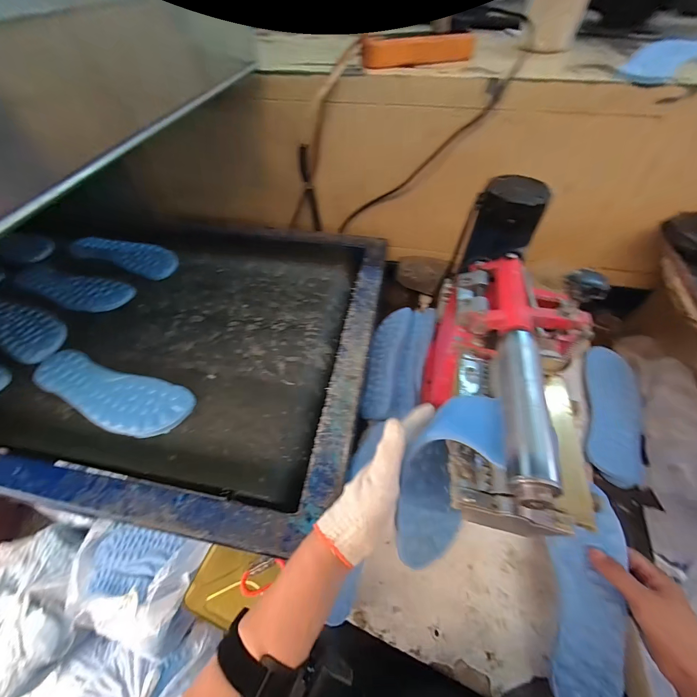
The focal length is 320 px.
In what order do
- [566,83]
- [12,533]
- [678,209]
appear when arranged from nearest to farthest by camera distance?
[566,83]
[678,209]
[12,533]

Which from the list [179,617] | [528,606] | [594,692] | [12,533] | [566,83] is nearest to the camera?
[594,692]

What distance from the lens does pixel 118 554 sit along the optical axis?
2.338 feet

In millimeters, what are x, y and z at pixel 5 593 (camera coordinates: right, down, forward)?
(-783, 558, 723)

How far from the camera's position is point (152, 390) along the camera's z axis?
0.469 meters

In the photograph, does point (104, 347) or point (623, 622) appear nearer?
point (623, 622)

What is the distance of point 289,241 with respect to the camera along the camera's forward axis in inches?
27.26

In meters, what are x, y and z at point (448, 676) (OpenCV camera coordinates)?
(0.114, 0.375, 0.362)

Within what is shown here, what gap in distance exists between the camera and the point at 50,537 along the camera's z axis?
0.789 meters

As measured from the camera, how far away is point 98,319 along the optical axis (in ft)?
1.852

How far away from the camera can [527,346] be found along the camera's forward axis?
32.3cm

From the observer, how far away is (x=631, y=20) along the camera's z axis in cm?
61.0

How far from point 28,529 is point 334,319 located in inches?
47.72

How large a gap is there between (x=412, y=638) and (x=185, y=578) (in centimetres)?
49.1

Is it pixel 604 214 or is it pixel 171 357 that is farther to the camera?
pixel 604 214

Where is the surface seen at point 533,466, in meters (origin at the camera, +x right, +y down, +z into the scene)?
(0.146, 0.093, 0.251)

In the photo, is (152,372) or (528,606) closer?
(528,606)

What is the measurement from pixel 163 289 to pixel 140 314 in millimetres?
66

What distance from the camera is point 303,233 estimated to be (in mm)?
695

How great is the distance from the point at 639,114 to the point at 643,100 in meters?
0.018

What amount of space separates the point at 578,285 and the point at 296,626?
1.311 ft

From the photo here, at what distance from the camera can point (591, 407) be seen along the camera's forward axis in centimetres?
54.1

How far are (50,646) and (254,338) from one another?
821 mm
